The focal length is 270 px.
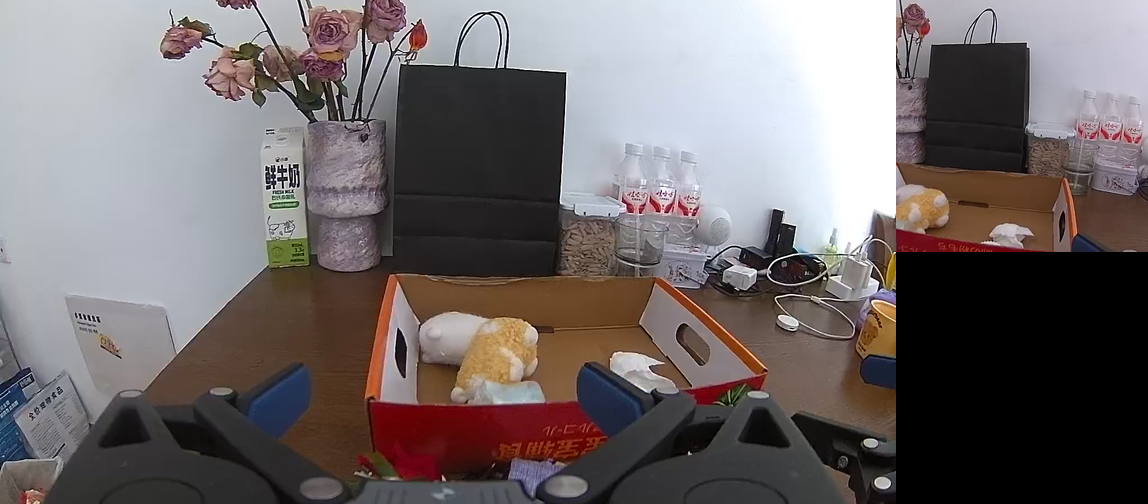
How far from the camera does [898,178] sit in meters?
0.482

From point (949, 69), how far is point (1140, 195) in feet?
1.842

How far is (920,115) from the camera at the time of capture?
2.284 feet

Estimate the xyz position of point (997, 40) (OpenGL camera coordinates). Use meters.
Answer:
(-0.063, 0.243, -0.739)

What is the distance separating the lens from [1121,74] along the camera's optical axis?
0.709 meters

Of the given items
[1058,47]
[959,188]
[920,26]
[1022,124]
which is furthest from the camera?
[1058,47]

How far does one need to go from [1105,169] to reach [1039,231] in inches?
10.58

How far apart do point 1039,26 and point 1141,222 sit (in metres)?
0.550

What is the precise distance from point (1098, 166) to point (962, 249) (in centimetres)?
43.9

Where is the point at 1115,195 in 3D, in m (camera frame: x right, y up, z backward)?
(0.224, -0.155, -0.600)

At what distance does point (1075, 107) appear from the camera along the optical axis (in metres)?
0.738

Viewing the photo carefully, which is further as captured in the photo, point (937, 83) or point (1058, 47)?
point (1058, 47)

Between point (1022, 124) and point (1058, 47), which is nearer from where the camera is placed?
point (1022, 124)

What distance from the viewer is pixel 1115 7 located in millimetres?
683

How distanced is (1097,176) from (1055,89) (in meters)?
0.260

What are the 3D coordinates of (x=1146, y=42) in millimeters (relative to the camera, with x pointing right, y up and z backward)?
(353, 245, -686)

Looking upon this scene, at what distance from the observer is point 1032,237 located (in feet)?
1.302

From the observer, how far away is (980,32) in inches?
28.91

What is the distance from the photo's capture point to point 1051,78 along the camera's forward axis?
736 mm

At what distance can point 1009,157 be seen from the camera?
0.659 metres

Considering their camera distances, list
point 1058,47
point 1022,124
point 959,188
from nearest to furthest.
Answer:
point 959,188 → point 1022,124 → point 1058,47

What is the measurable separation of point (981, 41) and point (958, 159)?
0.338 m
